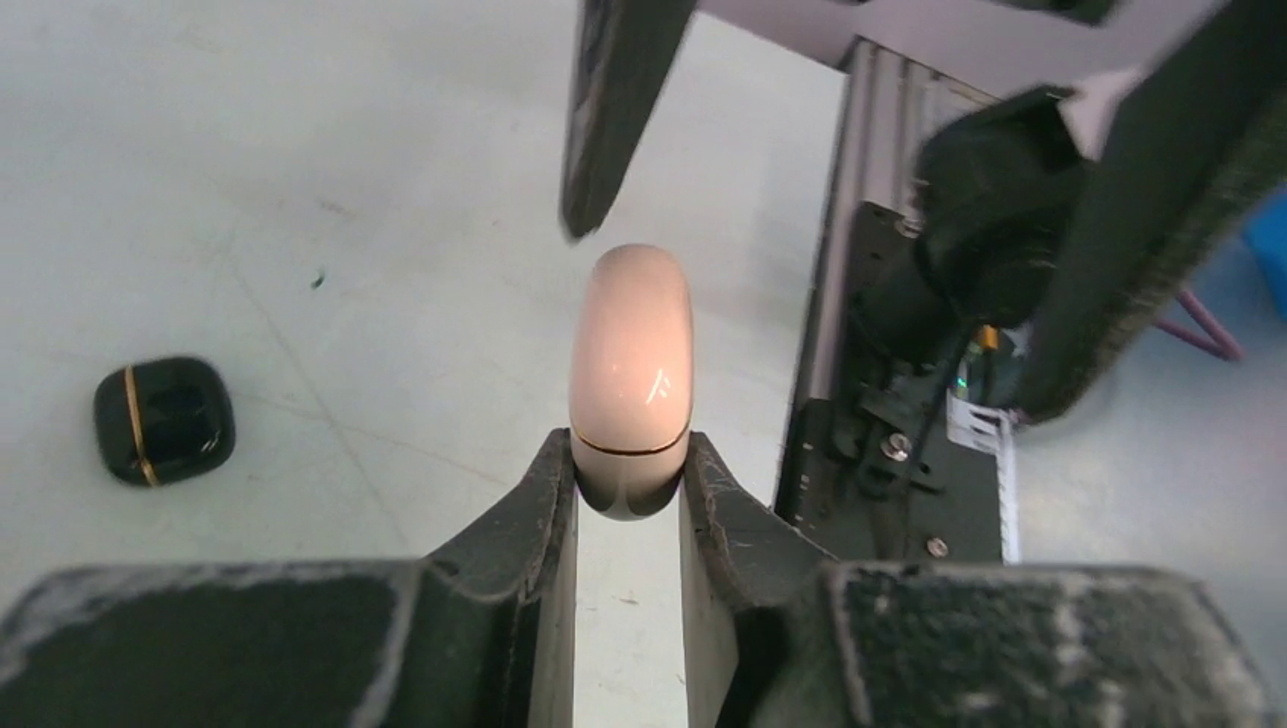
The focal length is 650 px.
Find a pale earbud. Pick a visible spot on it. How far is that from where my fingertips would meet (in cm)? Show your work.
Where the fingertips would meet: pixel (637, 443), depth ≈ 14.9 cm
Pale earbud: pixel (632, 352), depth ≈ 11.1 cm
Ahead = object depth − fingertip depth = 11.1 − 14.9 = -3.8 cm
Right of the fingertips ≈ 0.0 cm
Down from the fingertips ≈ -2.0 cm
Distance = √(ahead² + right² + down²) = √((-3.8)² + 0.0² + (-2.0)²) = 4.3 cm
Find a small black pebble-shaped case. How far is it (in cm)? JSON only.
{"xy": [163, 405], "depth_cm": 25.1}
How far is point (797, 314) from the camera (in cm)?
39.5
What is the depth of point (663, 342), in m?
0.115
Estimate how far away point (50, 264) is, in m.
0.290
